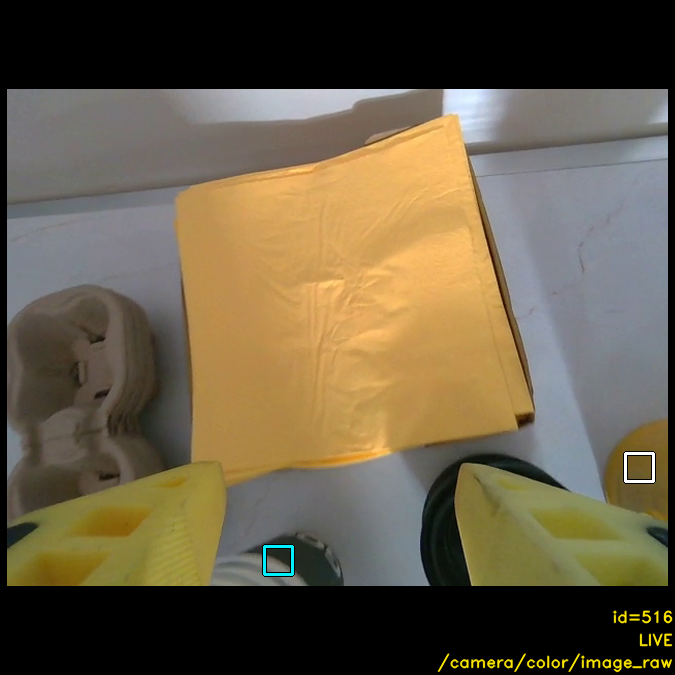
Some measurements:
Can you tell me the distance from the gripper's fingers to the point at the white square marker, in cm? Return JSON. {"answer_cm": 22.6}
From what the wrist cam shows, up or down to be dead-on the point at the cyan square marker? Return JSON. {"answer": "down"}
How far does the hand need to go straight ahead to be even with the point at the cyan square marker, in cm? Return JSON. {"answer_cm": 6.2}
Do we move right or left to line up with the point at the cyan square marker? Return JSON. {"answer": "left"}
